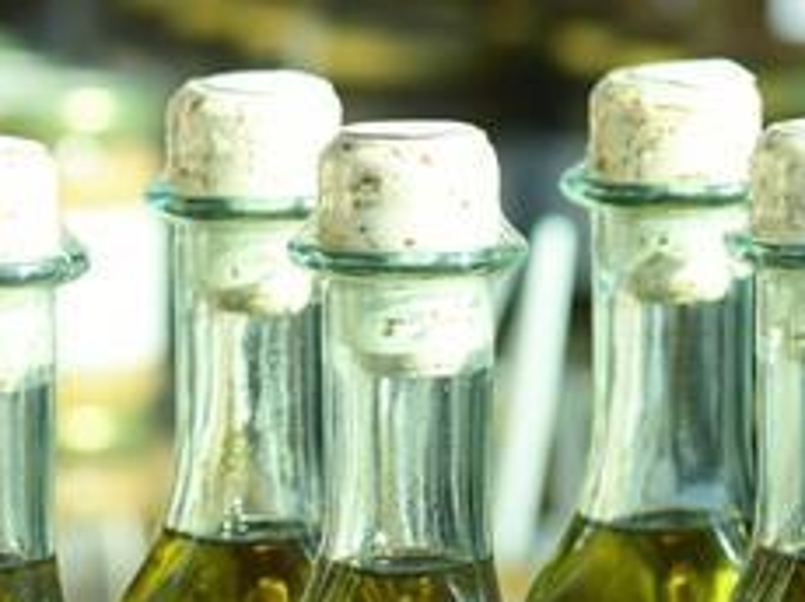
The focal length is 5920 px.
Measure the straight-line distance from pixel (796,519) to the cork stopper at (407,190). Straight line: 7.4 centimeters.
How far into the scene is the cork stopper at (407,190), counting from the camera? About 79.9 centimeters.
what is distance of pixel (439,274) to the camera Approximately 80.4 centimeters.
